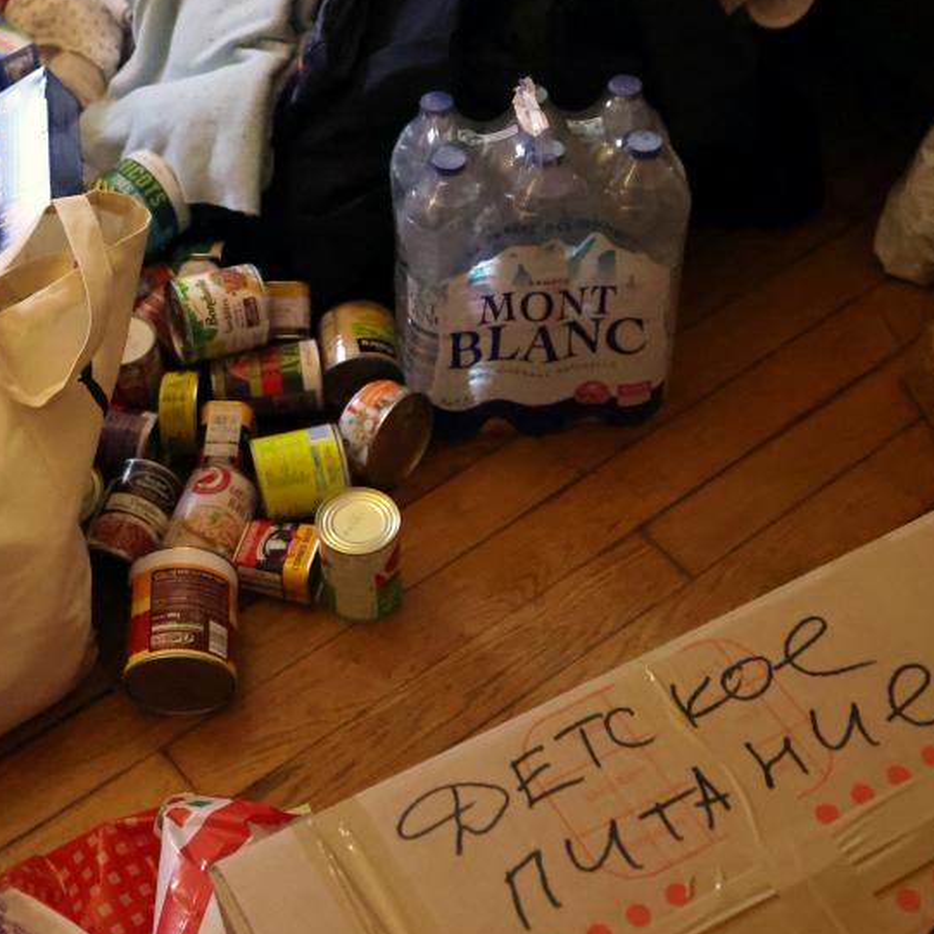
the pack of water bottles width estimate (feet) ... 0.8
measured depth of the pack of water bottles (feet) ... 4.4
